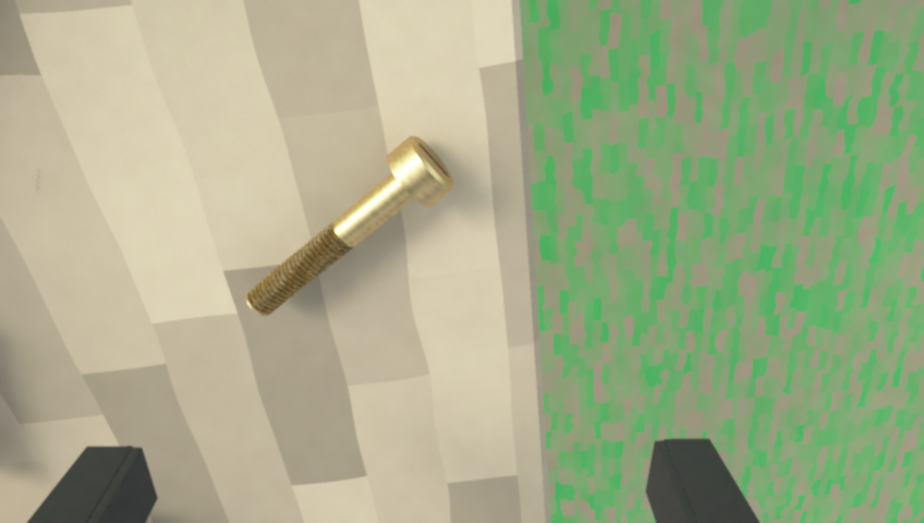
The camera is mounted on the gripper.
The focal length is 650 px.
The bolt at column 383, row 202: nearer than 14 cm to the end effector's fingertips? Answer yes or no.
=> yes
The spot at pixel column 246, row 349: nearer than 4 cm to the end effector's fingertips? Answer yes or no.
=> no
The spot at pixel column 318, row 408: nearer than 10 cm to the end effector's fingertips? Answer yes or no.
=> yes
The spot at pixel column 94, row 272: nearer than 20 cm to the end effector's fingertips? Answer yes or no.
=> yes
